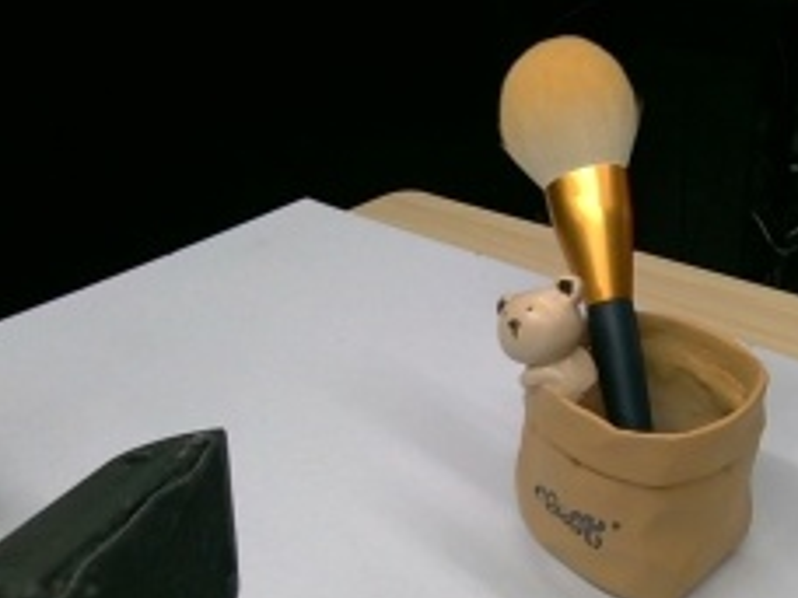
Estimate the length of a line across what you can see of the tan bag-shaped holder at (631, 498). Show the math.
Actual span: about 9.9 cm
Opposite edges: (619, 595), (659, 315)
Apparent span = sqrt((659 - 619)^2 + (595 - 315)^2) = 283 px
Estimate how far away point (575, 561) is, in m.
0.26
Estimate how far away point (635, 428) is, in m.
0.25
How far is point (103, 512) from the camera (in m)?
0.07
